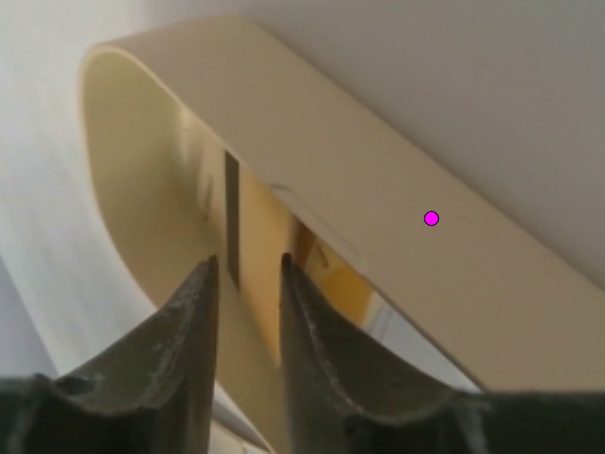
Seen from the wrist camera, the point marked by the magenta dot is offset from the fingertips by 3.8 cm right.
